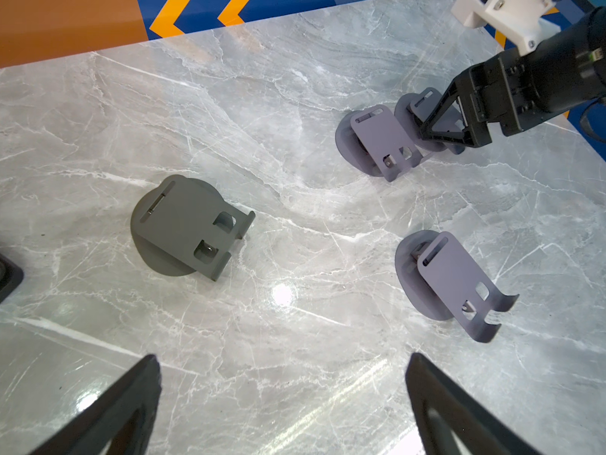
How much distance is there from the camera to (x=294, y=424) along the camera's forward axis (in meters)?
0.194

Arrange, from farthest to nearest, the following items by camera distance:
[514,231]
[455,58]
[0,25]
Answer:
[455,58], [514,231], [0,25]

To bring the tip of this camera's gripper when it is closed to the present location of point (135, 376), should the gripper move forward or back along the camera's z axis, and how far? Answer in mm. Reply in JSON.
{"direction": "back", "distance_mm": 19}

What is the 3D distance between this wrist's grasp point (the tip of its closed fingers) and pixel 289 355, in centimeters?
12.3

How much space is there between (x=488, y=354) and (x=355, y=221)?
17.0 centimetres

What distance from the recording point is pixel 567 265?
0.320 metres

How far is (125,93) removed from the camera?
0.809 ft

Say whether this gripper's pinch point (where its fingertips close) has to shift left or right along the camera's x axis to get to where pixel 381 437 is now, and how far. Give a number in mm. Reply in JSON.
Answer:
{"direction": "right", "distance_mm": 68}

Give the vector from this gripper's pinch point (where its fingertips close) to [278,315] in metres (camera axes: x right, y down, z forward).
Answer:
(-0.015, 0.021, 0.121)

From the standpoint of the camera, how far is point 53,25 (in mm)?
228

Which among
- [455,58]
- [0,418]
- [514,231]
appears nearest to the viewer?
[0,418]

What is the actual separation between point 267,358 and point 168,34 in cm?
35.5

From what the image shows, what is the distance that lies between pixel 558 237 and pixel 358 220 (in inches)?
10.29

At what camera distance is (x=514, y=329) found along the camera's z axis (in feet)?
0.896

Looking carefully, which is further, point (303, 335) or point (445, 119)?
point (445, 119)

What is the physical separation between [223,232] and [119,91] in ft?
0.611

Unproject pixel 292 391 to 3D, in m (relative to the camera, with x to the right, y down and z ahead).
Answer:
(-0.009, 0.120, 0.201)

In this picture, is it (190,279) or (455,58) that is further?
(455,58)

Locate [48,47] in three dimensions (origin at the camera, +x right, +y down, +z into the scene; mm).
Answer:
(-261, -173, 238)

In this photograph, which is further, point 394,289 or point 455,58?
point 455,58

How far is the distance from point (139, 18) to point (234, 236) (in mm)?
260

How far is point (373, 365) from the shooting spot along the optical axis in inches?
8.83

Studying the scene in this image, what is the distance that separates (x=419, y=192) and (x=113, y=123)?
328mm

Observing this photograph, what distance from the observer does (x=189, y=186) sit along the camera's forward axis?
21.1 centimetres

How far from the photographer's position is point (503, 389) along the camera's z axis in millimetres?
249

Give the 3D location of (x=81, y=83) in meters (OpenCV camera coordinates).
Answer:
(-0.223, -0.135, 0.238)

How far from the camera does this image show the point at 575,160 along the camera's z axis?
0.393 m
